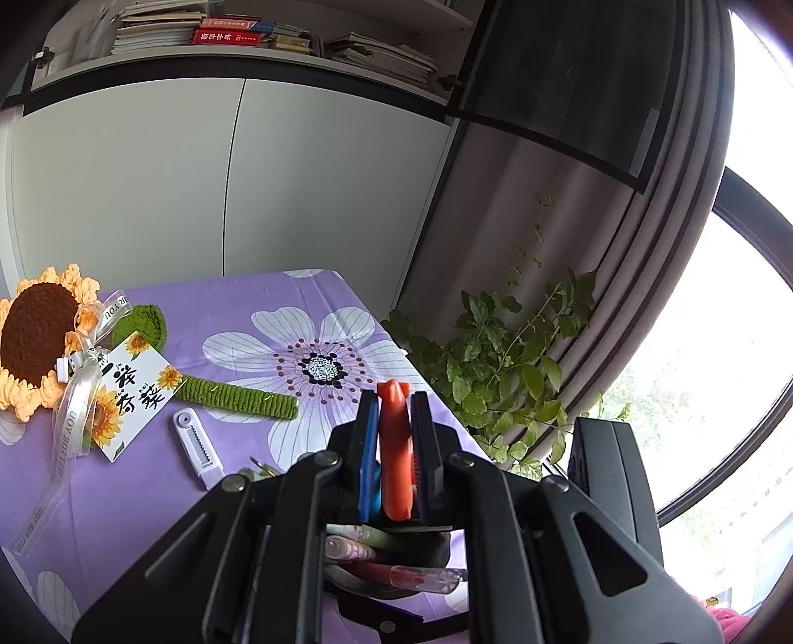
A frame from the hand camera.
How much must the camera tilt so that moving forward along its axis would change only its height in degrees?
56

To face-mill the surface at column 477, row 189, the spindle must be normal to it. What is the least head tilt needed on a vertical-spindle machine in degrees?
89

